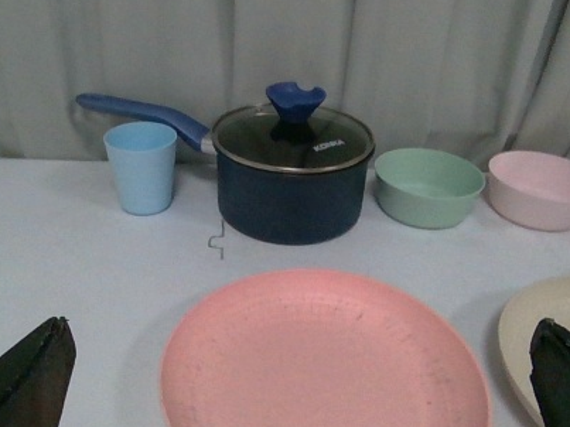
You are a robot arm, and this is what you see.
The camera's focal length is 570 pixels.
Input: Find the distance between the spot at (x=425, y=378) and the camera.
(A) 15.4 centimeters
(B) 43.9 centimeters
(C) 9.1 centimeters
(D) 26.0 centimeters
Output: (B) 43.9 centimeters
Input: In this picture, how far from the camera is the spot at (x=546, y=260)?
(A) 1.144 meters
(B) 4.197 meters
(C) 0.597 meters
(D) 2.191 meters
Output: (C) 0.597 meters
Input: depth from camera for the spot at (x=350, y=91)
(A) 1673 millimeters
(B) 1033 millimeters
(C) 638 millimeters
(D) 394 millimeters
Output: (C) 638 millimeters
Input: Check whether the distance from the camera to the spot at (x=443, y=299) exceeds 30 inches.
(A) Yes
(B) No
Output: (B) No
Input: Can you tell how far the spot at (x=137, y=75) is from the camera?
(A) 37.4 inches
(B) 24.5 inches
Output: (B) 24.5 inches
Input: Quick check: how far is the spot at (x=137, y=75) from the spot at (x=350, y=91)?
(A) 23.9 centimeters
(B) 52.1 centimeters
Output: (A) 23.9 centimeters
